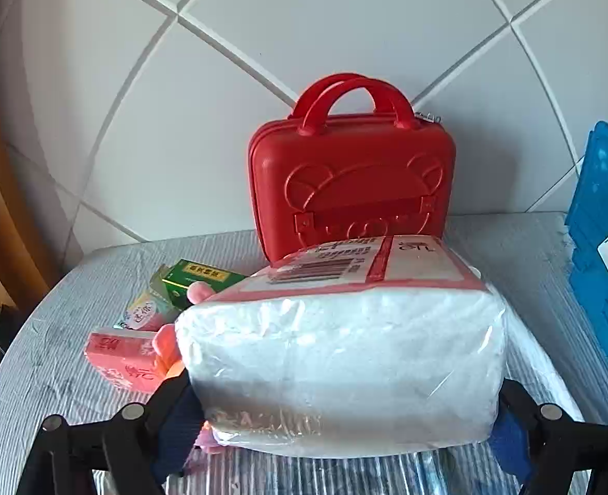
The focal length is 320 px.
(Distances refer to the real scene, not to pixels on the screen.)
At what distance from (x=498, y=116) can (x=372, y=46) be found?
293 mm

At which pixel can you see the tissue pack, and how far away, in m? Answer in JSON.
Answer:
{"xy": [340, 354], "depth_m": 0.076}

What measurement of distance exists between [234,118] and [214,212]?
7.65 inches

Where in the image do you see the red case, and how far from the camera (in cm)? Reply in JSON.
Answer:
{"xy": [351, 188], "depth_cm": 40.2}

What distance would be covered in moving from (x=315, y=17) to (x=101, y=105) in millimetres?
404

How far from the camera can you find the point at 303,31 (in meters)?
0.424

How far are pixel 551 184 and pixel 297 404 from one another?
84.1cm

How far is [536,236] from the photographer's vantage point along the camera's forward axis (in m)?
0.566

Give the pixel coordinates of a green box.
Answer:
[202,274]

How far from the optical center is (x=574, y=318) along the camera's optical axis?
37.9 cm

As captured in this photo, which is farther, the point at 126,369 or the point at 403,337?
the point at 126,369

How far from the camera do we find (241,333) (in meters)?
0.081

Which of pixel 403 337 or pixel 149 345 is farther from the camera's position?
pixel 149 345

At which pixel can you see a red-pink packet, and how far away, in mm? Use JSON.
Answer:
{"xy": [126, 359], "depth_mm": 304}

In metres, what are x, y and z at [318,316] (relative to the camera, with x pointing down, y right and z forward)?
(0.017, 0.003, 0.076)

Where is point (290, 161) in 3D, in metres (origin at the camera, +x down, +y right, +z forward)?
(-0.102, -0.017, 0.372)

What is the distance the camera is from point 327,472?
0.890 ft

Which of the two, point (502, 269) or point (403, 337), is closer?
point (403, 337)

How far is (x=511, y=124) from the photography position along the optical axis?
0.520 m

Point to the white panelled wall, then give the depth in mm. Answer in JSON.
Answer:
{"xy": [340, 12], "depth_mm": 406}

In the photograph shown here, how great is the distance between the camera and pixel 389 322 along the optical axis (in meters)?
0.073

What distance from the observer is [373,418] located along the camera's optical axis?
76mm
